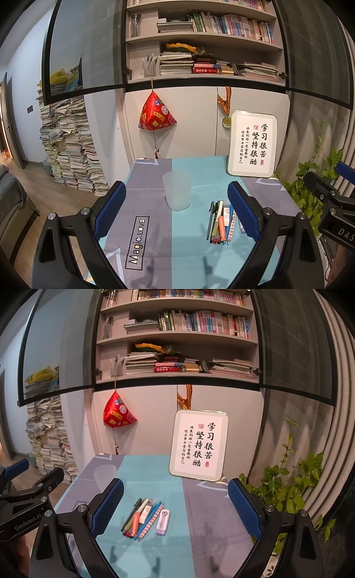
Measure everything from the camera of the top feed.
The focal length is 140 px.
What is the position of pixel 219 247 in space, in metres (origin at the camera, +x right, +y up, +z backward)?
(0.094, -0.231, -0.235)

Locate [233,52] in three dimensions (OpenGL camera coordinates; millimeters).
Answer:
(415, 702, -794)

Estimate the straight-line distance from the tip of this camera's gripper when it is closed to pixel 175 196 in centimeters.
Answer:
21.6

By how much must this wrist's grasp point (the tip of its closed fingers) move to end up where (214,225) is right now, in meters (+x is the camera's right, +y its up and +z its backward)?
(0.090, -0.165, -0.159)

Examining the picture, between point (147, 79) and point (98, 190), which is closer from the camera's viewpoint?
point (147, 79)

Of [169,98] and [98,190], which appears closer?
[169,98]

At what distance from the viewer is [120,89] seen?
0.665 metres

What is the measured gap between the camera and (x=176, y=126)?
75.9 centimetres

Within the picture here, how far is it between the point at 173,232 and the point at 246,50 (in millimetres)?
1189

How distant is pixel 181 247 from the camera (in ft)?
0.807

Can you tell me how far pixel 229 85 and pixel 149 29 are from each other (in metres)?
0.596

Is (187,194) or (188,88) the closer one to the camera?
(187,194)

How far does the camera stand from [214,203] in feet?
1.197

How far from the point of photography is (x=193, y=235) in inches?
10.79

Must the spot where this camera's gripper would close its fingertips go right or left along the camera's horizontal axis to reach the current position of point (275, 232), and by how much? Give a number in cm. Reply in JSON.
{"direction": "right", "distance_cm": 5.3}

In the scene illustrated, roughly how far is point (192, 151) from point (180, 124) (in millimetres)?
184

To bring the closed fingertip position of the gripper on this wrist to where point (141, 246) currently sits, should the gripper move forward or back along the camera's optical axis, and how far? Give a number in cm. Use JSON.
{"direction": "forward", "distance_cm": 11.4}

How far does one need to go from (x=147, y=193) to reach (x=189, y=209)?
0.483 feet

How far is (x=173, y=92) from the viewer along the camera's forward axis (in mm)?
680

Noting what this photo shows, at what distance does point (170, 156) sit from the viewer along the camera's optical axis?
2.766ft

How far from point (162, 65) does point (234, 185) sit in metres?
0.761

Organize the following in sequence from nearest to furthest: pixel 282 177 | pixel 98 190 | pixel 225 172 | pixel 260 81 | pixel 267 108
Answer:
pixel 225 172 < pixel 260 81 < pixel 267 108 < pixel 282 177 < pixel 98 190

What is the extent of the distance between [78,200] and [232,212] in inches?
51.45

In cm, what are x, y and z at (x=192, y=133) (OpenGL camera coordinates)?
(7.8, 6.4, -77.5)

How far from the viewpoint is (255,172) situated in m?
0.444

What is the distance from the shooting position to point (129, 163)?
0.826 m

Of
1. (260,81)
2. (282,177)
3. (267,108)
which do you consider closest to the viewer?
(260,81)
